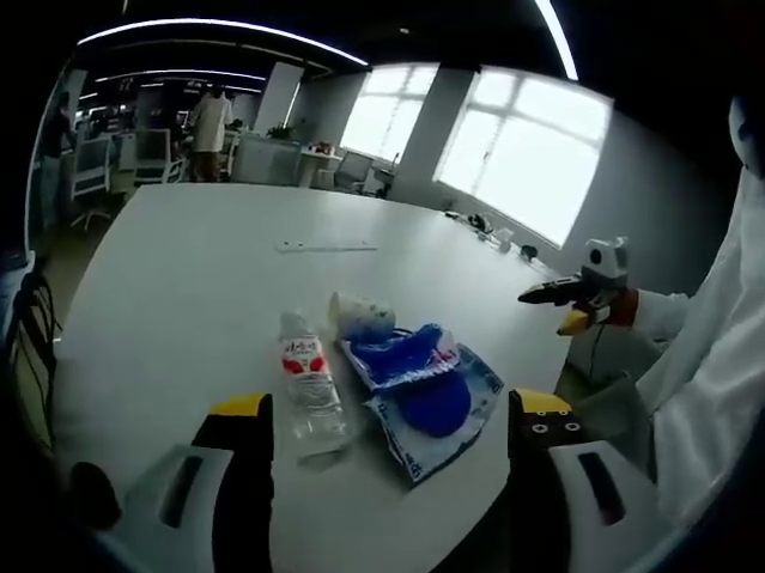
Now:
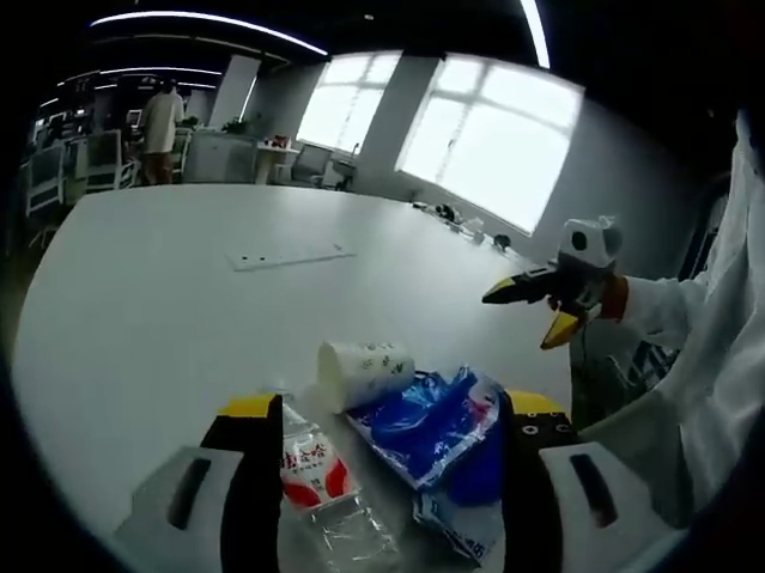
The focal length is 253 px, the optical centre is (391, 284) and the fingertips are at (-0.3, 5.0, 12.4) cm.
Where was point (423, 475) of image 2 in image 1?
[380, 382]
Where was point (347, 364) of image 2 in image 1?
[344, 303]
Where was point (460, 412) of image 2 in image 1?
[427, 356]
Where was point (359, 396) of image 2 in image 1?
[349, 328]
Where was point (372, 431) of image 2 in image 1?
[351, 345]
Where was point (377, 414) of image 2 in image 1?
[358, 339]
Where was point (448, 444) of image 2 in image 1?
[407, 370]
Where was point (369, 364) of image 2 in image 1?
[359, 306]
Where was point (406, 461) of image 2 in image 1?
[370, 370]
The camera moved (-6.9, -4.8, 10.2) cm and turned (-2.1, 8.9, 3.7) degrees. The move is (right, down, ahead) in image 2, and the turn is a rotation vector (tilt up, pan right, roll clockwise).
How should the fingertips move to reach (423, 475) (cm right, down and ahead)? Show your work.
In image 1: (380, 382)
Lens distortion: too large to triangulate
Estimated depth ≈ 15.0 cm
Right of the camera ≈ 2.4 cm
Down from the camera ≈ 14.5 cm
Offset = (right, down, depth) - fingertips = (2.4, 14.5, 15.0) - (-0.3, 5.0, 12.4) = (2.7, 9.5, 2.6) cm
Would closing now pinch that exact spot? no
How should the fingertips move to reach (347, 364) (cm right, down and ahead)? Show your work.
In image 1: (344, 303)
Lens distortion: small
With the camera's turn undone = (344, 303) rotated by (2.1, -8.9, -3.7) degrees = (303, 299)
Parallax in y = 299 - 364 = -65 px
Pixels from centre = 299 - 284 = 15 px
Depth = (focal length × move down - pixels from centre × move ahead) / parallax = (253 × (-4.8) - 15 × 10.2) / (-65) = (-1214.4 - 153) / (-65) = -1367.4 / (-65) = 21.0 cm
Right of the camera ≈ -3.7 cm
Down from the camera ≈ 6.9 cm
Offset = (right, down, depth) - fingertips = (-3.7, 6.9, 21.0) - (-0.3, 5.0, 12.4) = (-3.4, 1.9, 8.6) cm
Would closing now pinch that exact spot? no
